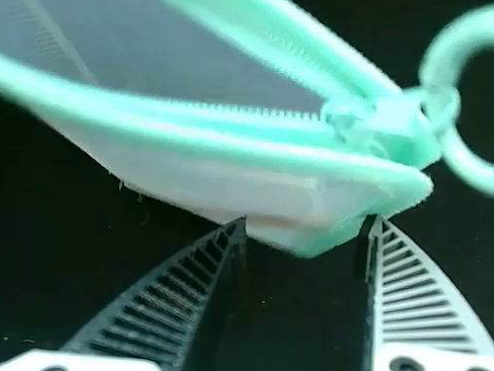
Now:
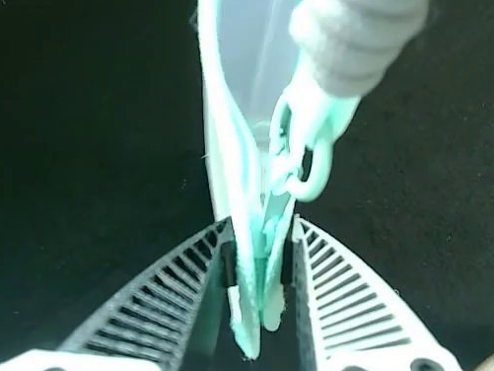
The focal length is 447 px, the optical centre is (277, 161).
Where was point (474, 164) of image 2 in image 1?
hidden
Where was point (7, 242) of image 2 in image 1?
out of view
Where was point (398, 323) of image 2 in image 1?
on the gripper
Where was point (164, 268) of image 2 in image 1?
on the gripper
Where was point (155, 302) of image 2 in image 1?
on the gripper
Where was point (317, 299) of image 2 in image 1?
on the gripper
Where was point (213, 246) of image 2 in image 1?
on the gripper
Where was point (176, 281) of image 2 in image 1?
on the gripper
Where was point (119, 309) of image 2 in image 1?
on the gripper
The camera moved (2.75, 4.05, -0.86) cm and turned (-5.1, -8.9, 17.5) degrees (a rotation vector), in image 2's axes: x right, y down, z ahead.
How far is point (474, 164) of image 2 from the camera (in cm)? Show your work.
Match in image 1: hidden, so can't triangulate
Depth by eye: about 30.4 cm
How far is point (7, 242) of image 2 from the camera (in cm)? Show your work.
Match in image 1: out of view, so can't triangulate
Depth by eye: about 28.4 cm
